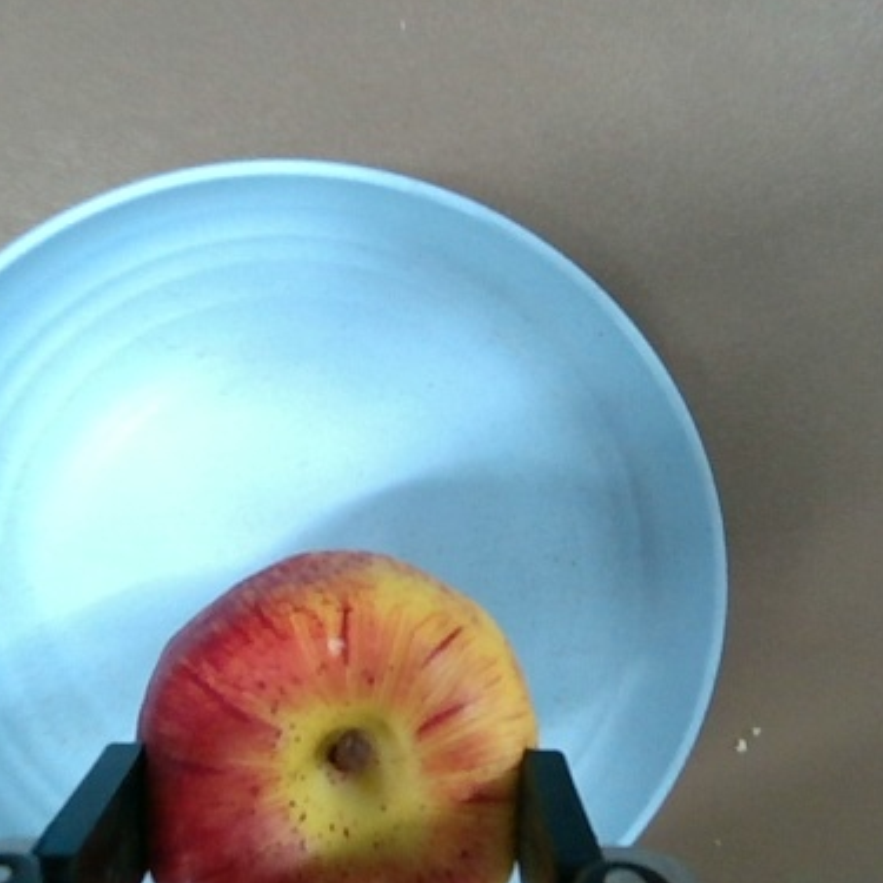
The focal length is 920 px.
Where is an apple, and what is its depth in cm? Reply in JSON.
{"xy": [340, 721], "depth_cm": 14.0}
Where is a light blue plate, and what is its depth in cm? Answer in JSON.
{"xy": [229, 368], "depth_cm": 21.4}
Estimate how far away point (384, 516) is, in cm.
22.3
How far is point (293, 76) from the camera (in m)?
0.206
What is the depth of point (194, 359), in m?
0.212
